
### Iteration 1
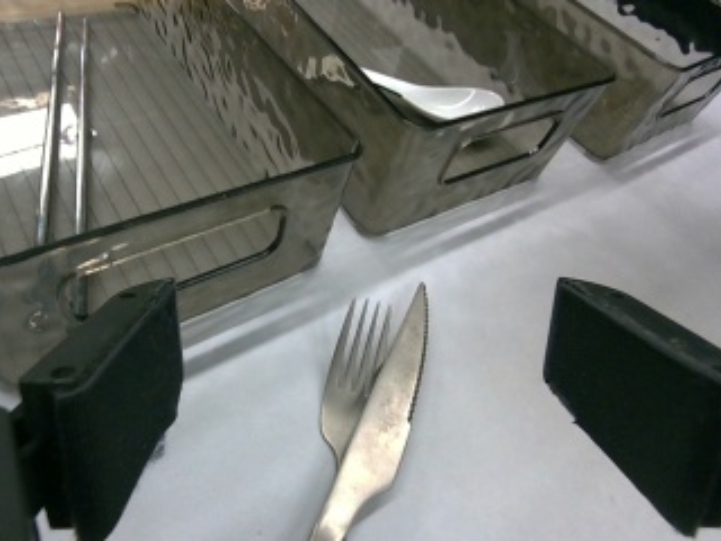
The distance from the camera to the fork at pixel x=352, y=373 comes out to 216 millimetres.
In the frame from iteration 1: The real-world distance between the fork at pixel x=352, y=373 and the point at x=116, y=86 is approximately 224 millimetres.
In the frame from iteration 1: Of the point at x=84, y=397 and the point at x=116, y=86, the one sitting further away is the point at x=116, y=86.

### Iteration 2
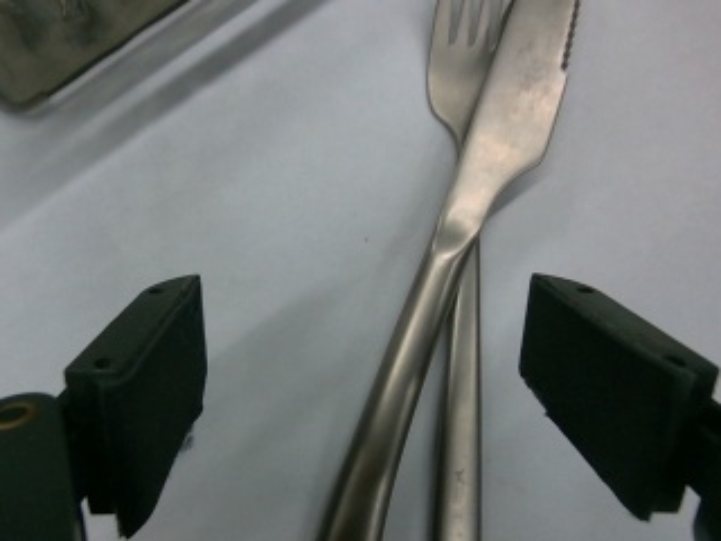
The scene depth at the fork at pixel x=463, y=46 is 147 millimetres.
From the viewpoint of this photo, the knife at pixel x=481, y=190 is 133 millimetres away.
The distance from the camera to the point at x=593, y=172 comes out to 146 millimetres.
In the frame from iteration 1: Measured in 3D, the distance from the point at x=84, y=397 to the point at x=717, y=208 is 428 millimetres.
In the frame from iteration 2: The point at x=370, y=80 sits 145 millimetres from the camera.
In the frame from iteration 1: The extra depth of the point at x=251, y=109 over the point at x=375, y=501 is 63 millimetres.
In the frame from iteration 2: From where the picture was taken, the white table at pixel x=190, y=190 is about 137 millimetres away.
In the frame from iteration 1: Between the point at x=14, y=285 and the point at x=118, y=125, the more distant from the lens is the point at x=118, y=125.
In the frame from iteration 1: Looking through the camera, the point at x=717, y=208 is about 368 millimetres away.
